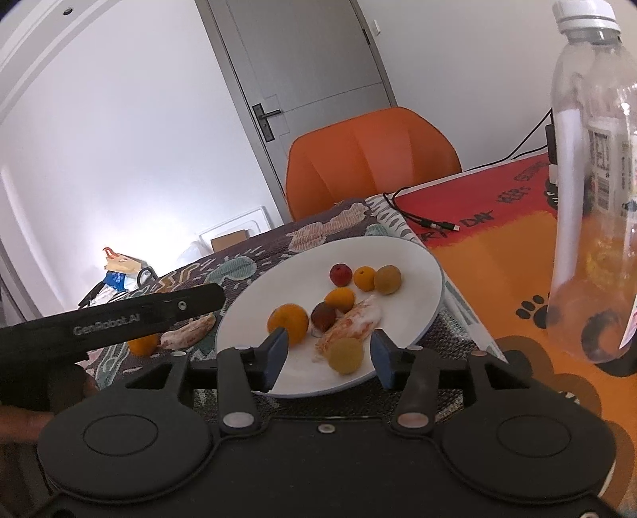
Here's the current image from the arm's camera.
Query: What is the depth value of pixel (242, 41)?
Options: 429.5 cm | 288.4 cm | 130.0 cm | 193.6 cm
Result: 130.0 cm
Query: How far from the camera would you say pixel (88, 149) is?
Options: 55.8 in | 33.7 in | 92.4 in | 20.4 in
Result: 55.8 in
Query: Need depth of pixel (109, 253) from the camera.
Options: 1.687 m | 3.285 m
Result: 1.687 m
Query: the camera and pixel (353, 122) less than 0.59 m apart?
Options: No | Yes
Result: No
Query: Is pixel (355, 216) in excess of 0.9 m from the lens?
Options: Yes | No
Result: No
